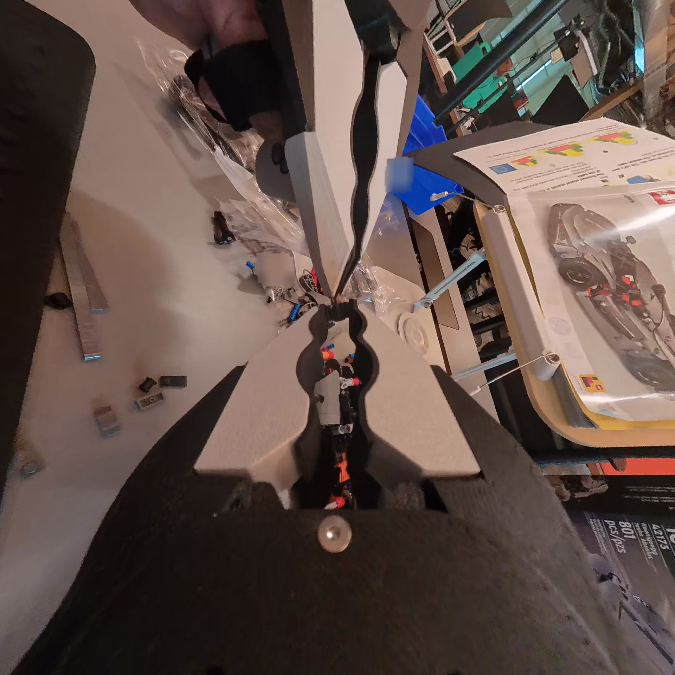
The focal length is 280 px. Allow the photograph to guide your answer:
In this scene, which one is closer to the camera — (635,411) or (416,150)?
(635,411)

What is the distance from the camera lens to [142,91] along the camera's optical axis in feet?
0.874

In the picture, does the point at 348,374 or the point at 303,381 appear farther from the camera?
the point at 348,374

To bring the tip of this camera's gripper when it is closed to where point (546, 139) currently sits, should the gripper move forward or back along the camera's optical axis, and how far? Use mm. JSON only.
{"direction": "forward", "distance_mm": 291}

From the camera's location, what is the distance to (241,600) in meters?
0.042

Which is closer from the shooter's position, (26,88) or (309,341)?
(309,341)

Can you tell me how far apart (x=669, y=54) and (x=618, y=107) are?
2.335 feet

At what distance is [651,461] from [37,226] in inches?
65.86

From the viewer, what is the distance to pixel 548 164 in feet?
1.304

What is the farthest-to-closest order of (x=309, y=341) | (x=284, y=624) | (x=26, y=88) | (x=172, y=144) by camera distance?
(x=172, y=144)
(x=26, y=88)
(x=309, y=341)
(x=284, y=624)

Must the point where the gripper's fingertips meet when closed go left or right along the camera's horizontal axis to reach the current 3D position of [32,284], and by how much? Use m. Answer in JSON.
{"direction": "left", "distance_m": 0.172}

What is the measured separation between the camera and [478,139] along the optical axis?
0.490 m

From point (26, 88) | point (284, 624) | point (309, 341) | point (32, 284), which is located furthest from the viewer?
point (26, 88)

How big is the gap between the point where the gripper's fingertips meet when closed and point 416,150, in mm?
471

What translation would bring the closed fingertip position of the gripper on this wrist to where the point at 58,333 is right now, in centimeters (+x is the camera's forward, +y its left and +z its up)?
(1.9, 16.9, -1.3)

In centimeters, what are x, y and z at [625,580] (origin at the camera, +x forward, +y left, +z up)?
(31.9, -32.4, -27.3)

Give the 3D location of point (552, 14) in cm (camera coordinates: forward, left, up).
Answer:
(73.7, -55.9, 84.1)

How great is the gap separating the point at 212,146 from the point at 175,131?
0.109 ft

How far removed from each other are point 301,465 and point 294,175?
0.339 ft

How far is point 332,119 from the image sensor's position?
0.334ft

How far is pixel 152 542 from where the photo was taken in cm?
5.1

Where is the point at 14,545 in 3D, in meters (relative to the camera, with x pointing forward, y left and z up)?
(0.136, 0.155, -0.100)

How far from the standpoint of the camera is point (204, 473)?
63 mm

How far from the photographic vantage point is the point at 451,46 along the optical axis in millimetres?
2338

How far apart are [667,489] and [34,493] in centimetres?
57.4

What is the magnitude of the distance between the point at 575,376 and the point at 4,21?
0.508 metres

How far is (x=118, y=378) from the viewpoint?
18.4 centimetres
